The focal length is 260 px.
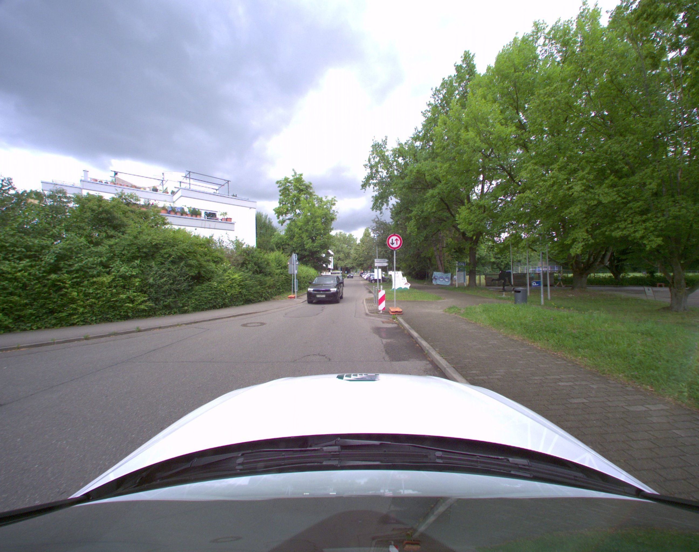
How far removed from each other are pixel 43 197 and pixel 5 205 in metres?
0.80

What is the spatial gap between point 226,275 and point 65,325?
18.3ft

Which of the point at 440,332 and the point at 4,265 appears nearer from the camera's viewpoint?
the point at 440,332

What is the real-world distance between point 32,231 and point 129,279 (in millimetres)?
2743

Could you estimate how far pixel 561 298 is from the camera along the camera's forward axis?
659 inches

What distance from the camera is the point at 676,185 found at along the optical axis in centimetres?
1336

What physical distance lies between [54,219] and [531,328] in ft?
44.3

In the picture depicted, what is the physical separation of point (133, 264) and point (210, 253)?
372cm

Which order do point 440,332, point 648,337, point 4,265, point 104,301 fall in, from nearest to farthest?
point 648,337 < point 440,332 < point 4,265 < point 104,301

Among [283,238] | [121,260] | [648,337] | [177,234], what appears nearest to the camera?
[648,337]

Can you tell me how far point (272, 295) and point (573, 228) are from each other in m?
16.6

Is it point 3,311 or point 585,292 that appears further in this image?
point 585,292

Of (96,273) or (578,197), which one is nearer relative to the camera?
(96,273)

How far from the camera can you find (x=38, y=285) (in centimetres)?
720

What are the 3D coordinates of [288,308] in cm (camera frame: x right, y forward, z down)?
(-316, 1256, 162)

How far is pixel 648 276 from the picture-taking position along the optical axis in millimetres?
29323

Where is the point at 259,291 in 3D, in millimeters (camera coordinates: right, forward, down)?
(-5368, 14793, 938)

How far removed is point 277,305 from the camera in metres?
13.4

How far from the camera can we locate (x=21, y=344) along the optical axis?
5.79m

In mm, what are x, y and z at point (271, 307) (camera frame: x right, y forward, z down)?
(-4061, 12882, 1608)

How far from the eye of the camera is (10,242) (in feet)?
23.3

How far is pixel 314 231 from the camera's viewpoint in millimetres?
33523

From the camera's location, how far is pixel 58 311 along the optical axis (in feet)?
24.8
